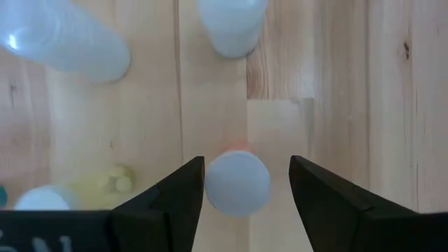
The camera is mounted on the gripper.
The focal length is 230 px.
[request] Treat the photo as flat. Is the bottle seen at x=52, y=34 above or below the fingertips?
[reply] above
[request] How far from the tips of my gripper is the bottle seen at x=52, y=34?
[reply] 106 millimetres
